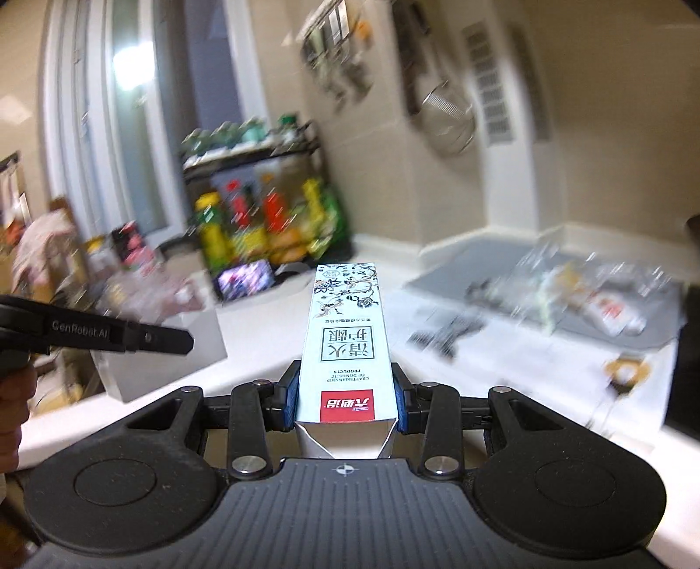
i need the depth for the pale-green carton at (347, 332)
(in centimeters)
About 14.5 centimeters
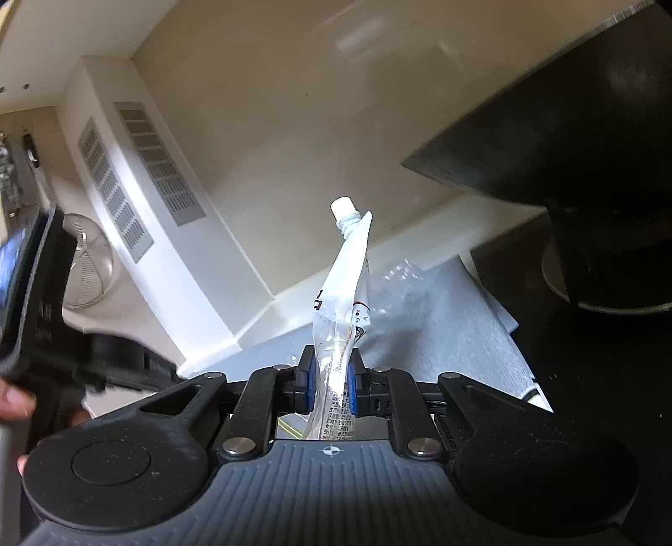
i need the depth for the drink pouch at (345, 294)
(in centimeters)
About 14.1 centimeters
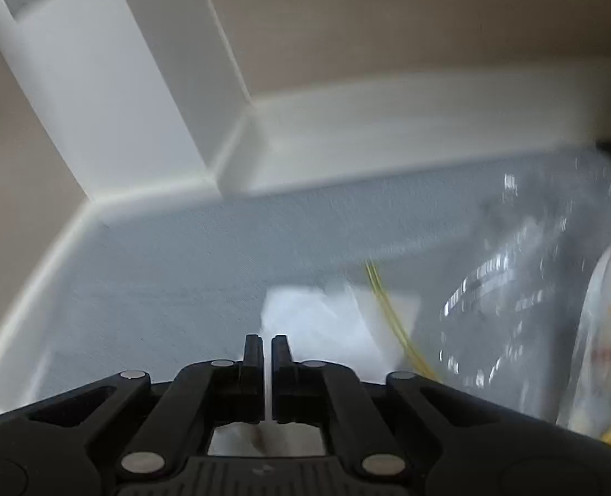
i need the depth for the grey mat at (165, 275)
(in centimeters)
About 31.4 centimeters
